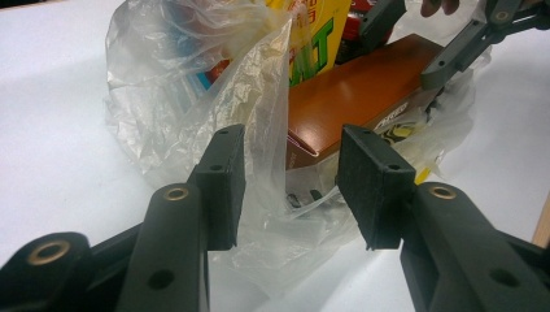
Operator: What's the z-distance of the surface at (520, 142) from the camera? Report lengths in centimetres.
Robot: 26 cm
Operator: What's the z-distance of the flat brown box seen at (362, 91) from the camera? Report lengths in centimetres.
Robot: 18 cm
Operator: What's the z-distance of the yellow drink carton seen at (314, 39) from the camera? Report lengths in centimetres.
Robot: 17 cm
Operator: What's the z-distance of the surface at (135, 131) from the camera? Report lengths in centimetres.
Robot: 20 cm
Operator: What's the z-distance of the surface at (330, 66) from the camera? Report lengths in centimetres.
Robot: 20 cm
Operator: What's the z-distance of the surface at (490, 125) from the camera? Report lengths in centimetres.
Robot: 27 cm
